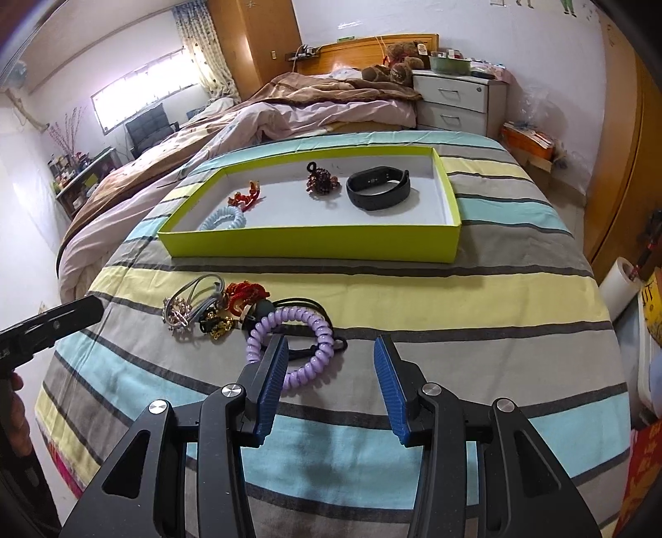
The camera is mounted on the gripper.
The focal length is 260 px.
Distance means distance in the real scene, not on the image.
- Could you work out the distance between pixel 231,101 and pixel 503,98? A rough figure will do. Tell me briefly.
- I get 248 cm.
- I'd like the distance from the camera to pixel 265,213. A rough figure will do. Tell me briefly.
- 25 cm or so.
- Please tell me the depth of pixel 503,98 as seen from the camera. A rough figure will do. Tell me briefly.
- 85 cm from the camera.
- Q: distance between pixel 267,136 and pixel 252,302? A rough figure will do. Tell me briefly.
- 85 cm
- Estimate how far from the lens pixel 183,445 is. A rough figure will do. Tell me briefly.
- 6 cm or so.
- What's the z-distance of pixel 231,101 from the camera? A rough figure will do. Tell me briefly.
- 208 cm from the camera.
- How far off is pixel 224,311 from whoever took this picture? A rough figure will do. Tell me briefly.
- Roughly 17 cm.
